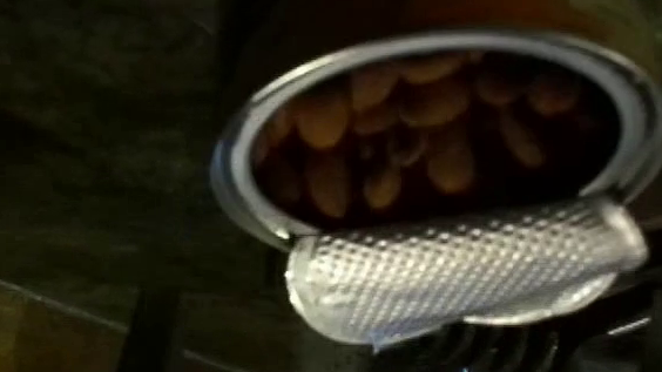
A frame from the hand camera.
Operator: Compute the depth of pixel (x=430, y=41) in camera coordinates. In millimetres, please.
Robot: Roughly 129 millimetres.
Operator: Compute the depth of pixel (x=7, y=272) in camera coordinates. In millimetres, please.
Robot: Roughly 352 millimetres.
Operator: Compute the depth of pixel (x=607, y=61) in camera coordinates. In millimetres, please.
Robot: Roughly 135 millimetres.
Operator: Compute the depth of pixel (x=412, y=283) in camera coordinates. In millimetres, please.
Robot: Roughly 166 millimetres.
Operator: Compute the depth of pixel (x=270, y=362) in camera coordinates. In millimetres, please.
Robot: Roughly 469 millimetres.
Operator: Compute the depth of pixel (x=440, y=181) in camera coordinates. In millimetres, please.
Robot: Roughly 162 millimetres.
